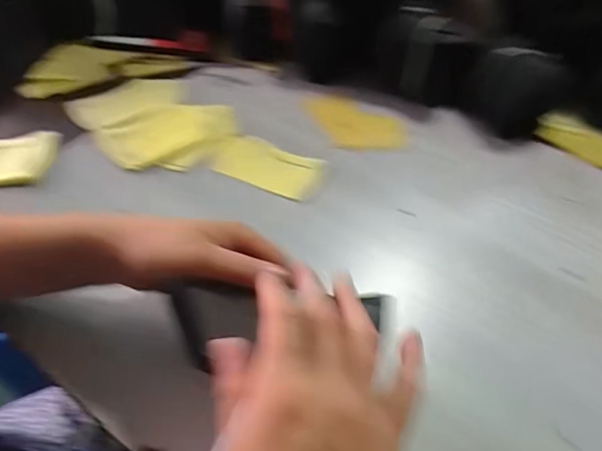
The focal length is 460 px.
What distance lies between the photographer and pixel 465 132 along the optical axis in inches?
23.49

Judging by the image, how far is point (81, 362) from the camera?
1.134ft

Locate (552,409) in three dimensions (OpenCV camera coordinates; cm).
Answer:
(19.8, 14.6, 37.6)

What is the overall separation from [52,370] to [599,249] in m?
0.525

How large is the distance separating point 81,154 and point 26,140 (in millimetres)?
63

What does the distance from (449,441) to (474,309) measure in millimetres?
125

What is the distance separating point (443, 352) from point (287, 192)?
0.219 m

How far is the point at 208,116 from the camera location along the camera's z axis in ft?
1.811

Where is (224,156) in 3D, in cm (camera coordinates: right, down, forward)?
(-8.6, -7.8, 51.6)

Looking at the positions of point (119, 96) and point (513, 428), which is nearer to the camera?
point (513, 428)

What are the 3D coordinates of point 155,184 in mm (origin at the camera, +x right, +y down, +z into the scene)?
(-156, -44, 484)

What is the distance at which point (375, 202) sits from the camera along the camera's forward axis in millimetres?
498

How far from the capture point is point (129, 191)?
474 millimetres

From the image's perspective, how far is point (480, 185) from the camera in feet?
1.737

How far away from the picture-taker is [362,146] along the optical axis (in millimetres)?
563

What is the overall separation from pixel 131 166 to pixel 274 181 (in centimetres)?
15.4

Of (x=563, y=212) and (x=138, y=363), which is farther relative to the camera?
(x=563, y=212)

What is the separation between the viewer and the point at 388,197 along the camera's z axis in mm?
500

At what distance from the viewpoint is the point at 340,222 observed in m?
0.479

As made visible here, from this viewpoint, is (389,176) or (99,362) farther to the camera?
(389,176)

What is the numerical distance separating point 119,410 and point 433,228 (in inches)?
13.14

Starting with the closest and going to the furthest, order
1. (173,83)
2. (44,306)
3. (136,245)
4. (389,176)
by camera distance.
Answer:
1. (136,245)
2. (44,306)
3. (389,176)
4. (173,83)

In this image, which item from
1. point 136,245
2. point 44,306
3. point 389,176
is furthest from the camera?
point 389,176
